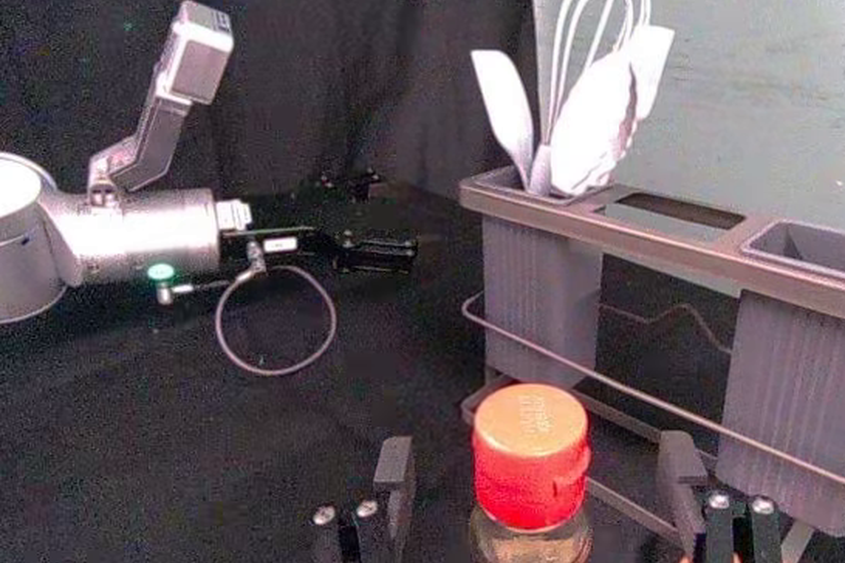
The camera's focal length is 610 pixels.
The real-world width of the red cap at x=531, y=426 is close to 1 inch.
